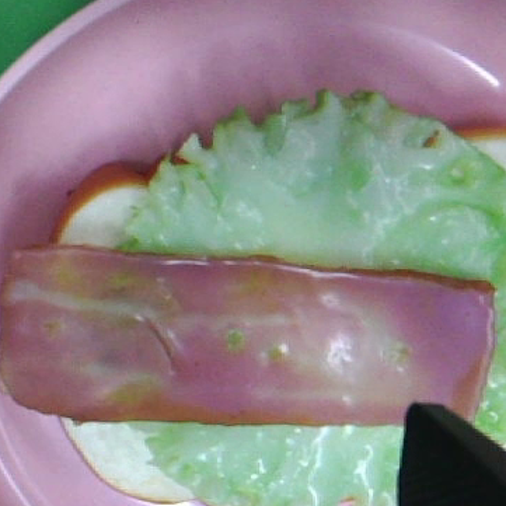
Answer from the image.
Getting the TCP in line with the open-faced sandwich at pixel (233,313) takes 1.1 centimetres to the right and 0.2 centimetres up.
